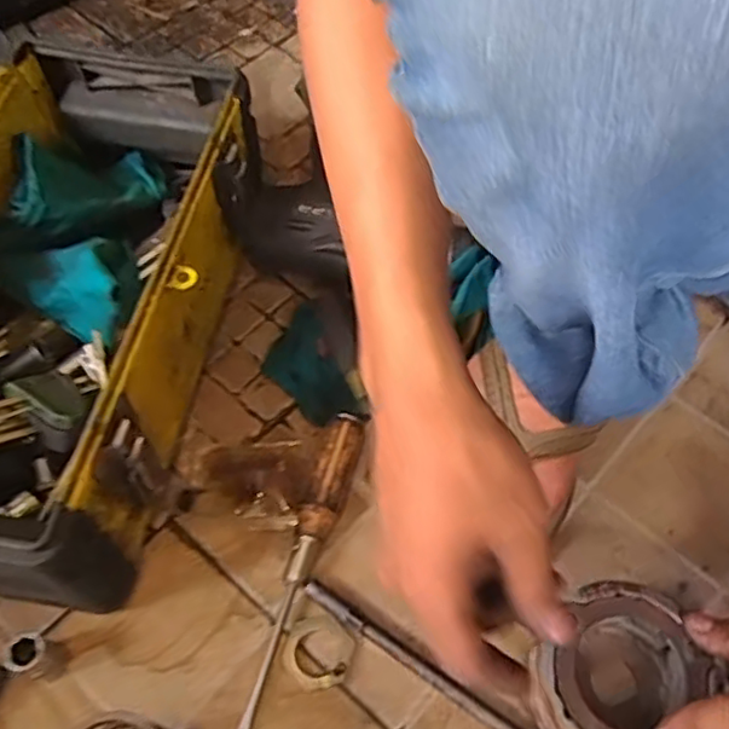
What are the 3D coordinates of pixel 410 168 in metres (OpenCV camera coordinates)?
(0.020, -0.083, 0.313)

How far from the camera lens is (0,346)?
528 mm

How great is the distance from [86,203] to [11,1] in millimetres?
341

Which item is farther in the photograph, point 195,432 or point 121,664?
point 195,432

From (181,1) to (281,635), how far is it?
25.38 inches

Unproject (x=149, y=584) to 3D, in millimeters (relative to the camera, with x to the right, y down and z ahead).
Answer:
(-134, 138, 458)

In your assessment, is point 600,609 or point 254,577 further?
point 254,577

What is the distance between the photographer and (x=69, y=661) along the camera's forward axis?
43.7 cm

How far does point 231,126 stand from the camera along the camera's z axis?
50.5 cm

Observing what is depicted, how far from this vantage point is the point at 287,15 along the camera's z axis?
757 millimetres

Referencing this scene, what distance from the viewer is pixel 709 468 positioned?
49.7 centimetres

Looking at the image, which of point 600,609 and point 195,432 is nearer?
point 600,609

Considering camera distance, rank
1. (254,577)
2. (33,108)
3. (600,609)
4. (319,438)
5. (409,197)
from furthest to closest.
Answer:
(33,108) > (319,438) > (254,577) > (600,609) > (409,197)

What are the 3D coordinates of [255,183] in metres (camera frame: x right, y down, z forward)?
(-0.078, -0.130, 0.534)

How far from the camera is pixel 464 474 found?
0.296 m

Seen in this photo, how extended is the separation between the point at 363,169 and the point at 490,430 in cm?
12.6

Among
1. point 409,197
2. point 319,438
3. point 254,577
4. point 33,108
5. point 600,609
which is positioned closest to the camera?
point 409,197

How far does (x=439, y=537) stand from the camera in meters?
0.294

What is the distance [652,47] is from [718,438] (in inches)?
17.33

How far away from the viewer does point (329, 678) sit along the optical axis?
0.427 meters

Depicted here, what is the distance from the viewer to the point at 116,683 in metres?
0.429

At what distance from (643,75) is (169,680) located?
0.416 meters

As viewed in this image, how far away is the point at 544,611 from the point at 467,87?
0.230 meters
